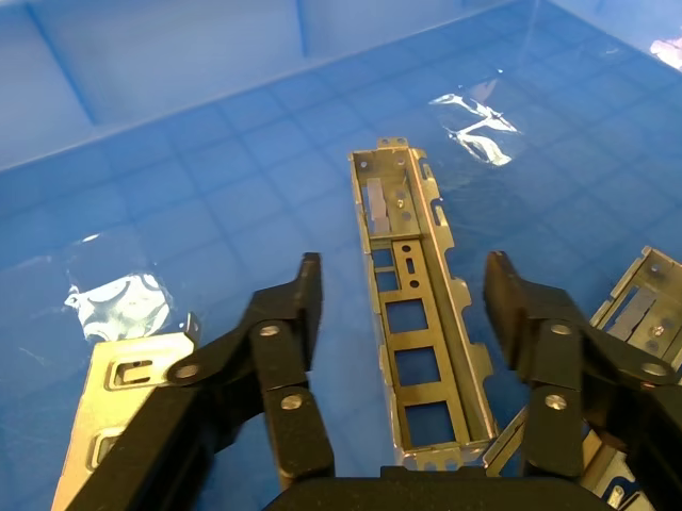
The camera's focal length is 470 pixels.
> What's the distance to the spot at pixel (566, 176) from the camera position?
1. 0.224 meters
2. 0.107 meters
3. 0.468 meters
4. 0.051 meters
1
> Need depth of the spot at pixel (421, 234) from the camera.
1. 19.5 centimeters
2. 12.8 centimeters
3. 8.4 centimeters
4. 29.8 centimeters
1
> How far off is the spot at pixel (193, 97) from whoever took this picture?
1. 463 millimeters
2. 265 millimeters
2
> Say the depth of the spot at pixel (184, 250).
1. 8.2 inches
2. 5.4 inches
1
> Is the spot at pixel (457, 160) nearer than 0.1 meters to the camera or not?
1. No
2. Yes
1
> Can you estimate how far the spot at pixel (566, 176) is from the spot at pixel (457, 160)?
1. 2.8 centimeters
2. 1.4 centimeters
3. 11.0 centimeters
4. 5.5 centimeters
4
